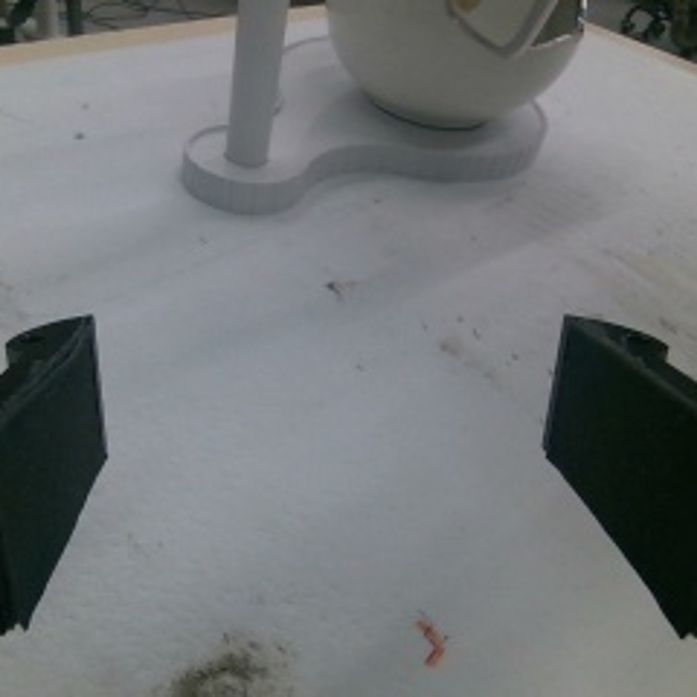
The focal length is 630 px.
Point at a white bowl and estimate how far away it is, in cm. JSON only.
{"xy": [439, 76], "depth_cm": 30.6}
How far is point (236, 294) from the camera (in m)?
0.244
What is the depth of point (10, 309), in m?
0.221
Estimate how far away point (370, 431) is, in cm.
20.5
